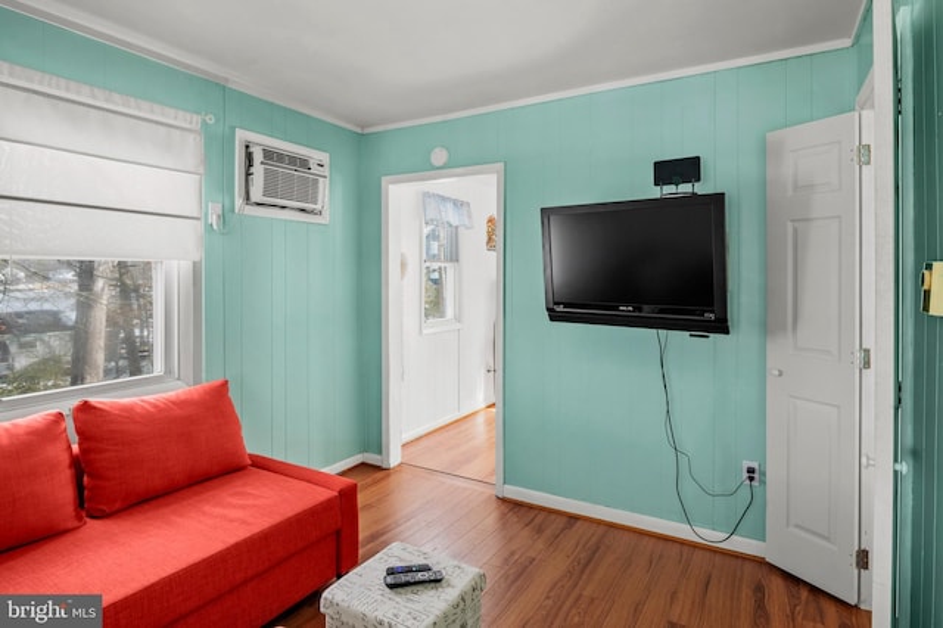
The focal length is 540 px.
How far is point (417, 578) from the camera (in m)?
1.77
